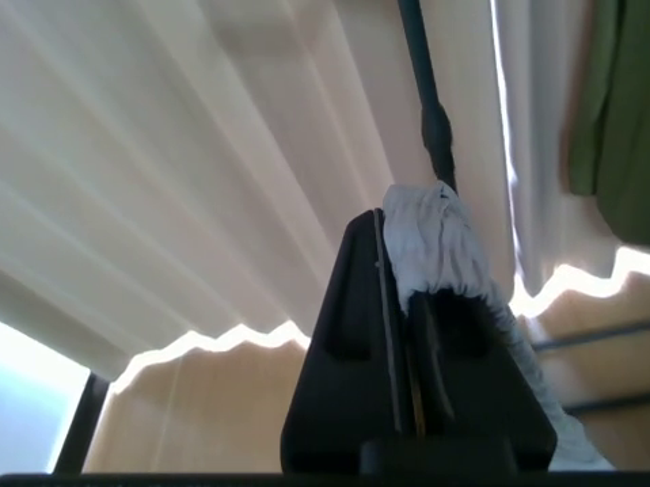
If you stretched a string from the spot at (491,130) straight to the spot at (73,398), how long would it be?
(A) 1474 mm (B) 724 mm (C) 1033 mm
(A)
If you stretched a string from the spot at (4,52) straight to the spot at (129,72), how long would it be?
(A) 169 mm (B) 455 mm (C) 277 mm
(A)
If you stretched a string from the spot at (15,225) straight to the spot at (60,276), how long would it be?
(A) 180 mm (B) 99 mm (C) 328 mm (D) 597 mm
(A)
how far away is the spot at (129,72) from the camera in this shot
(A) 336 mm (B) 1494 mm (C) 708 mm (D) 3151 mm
(C)
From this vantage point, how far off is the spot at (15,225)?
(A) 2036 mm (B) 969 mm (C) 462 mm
(B)
